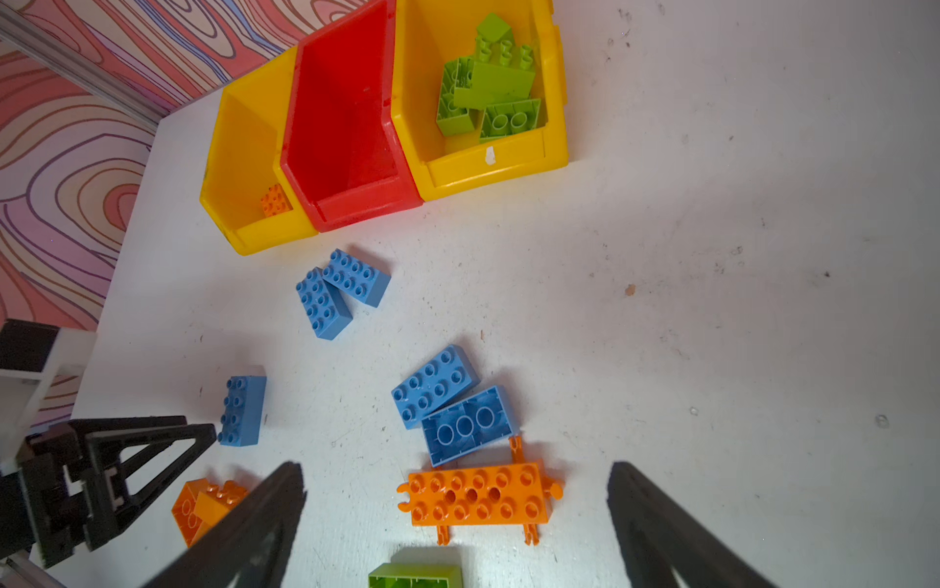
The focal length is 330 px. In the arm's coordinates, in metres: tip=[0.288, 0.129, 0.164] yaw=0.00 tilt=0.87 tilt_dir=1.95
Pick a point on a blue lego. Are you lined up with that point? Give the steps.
Blue lego: pixel (478, 421)
Going straight down, the gripper lands at: (546, 443)
Offset right in the image ≈ -0.042 m
Offset up in the image ≈ 0.013 m
Image right, in the arm's axes = (cos(yaw), sin(yaw)) = (cos(0.00), sin(0.00)) = (1.000, 0.000)
Image up, in the arm's axes = (-sin(yaw), cos(yaw)) = (0.000, 1.000)
Move = offset right × image right + offset up × image up = -0.042 × (1.000, 0.000) + 0.013 × (0.000, 1.000) = (-0.042, 0.013) m
Target = tip + move = (0.288, 0.129) + (-0.042, 0.013) = (0.246, 0.142) m
Distance to move = √((-0.042)² + 0.013²) = 0.044 m
Lined up (within 0.02 m)? 0.044 ≥ 0.02, so no
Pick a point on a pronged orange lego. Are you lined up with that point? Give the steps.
Pronged orange lego: pixel (501, 495)
Going straight down, the gripper lands at: (546, 443)
Offset right in the image ≈ -0.028 m
Offset up in the image ≈ -0.029 m
Image right, in the arm's axes = (cos(yaw), sin(yaw)) = (cos(0.00), sin(0.00)) = (1.000, 0.000)
Image up, in the arm's axes = (-sin(yaw), cos(yaw)) = (0.000, 1.000)
Move = offset right × image right + offset up × image up = -0.028 × (1.000, 0.000) + (-0.029) × (0.000, 1.000) = (-0.028, -0.029) m
Target = tip + move = (0.288, 0.129) + (-0.028, -0.029) = (0.260, 0.100) m
Distance to move = √((-0.028)² + (-0.029)²) = 0.040 m
Lined up (within 0.02 m)? 0.040 ≥ 0.02, so no
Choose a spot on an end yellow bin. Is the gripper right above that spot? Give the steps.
End yellow bin: pixel (243, 166)
Going straight down, the gripper lands at: (546, 443)
Offset right in the image ≈ -0.322 m
Offset up in the image ≈ 0.274 m
Image right, in the arm's axes = (cos(yaw), sin(yaw)) = (cos(0.00), sin(0.00)) = (1.000, 0.000)
Image up, in the arm's axes = (-sin(yaw), cos(yaw)) = (0.000, 1.000)
Move = offset right × image right + offset up × image up = -0.322 × (1.000, 0.000) + 0.274 × (0.000, 1.000) = (-0.322, 0.274) m
Target = tip + move = (0.288, 0.129) + (-0.322, 0.274) = (-0.034, 0.403) m
Distance to move = √((-0.322)² + 0.274²) = 0.423 m
Lined up (within 0.02 m)? 0.423 ≥ 0.02, so no
